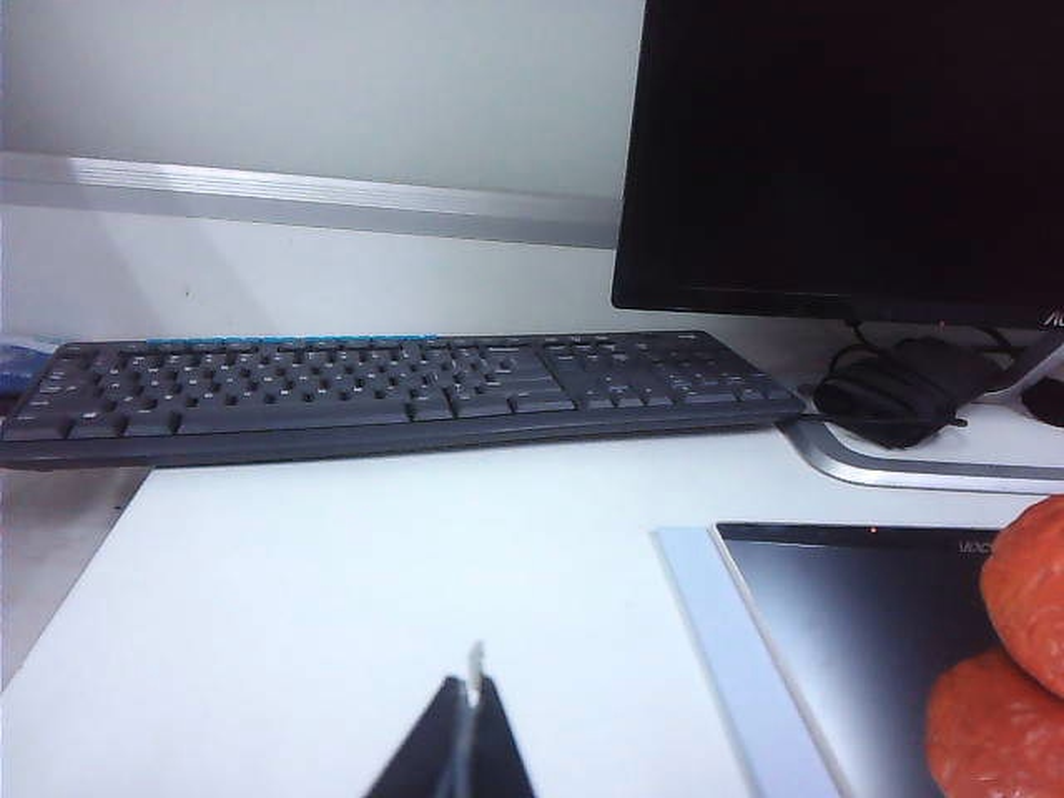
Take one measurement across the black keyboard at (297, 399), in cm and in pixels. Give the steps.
Physical size ≈ 43.5 cm
Endpoints: (15, 406), (782, 387)
Apparent size = sqrt((782 - 15)^2 + (406 - 387)^2) = 767 px
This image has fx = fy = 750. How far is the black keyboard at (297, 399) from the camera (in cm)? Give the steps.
Depth = focal length * physical size / apparent size = 750 * 43.5 / 767 = 42.5 cm
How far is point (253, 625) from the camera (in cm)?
28.5
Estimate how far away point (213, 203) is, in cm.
55.8
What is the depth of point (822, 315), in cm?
44.4
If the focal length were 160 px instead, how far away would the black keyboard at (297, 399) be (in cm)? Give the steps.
Depth = focal length * physical size / apparent size = 160 * 43.5 / 767 = 9.1 cm
